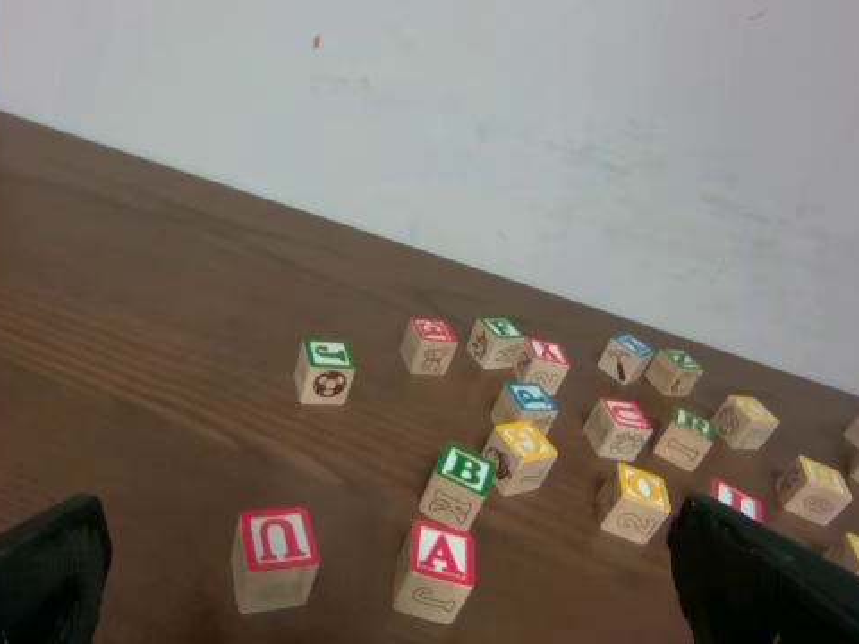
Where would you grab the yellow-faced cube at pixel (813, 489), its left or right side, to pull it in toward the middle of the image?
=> left
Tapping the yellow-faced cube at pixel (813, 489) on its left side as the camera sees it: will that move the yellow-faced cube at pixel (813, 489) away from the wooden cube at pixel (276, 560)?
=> yes
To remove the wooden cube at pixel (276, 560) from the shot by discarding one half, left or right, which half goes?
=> left
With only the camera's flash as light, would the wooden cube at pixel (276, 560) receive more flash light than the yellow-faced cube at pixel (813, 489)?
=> yes
